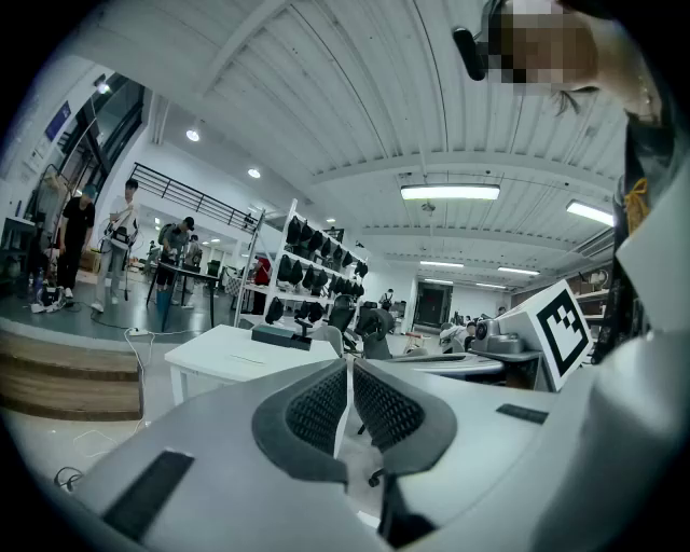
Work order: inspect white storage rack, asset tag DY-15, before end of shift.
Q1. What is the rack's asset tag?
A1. The rack's asset tag is DY-15.

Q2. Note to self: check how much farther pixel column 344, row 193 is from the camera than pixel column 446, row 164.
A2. Approx. 1.36 m

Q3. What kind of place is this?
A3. An indoor workshop or lab

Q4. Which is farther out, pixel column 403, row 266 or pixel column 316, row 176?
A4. Pixel column 403, row 266

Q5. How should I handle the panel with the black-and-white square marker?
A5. Hold it by its edges and keep the printed pattern clean and uncovered.

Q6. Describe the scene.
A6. A wide fisheye view shows a large, bright indoor space with a ribbed white ceiling and long lights. Dark textured gripper jaws are in the foreground, with a white table and a rack of black items beyond them. Several people stand on the left, and another person is close to the camera at the upper right.

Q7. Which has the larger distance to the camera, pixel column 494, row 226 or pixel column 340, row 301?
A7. Pixel column 494, row 226

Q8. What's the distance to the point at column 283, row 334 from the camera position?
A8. Approx. 0.94 m

